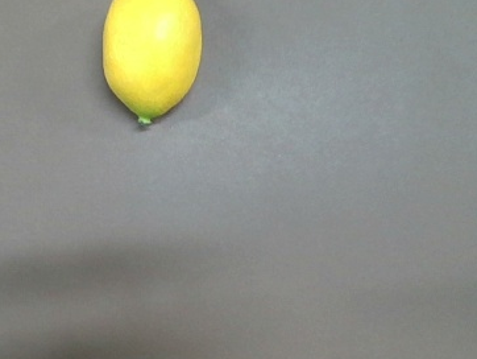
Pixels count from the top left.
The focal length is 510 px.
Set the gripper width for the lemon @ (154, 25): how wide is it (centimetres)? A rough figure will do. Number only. 7
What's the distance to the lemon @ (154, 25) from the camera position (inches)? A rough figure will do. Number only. 12
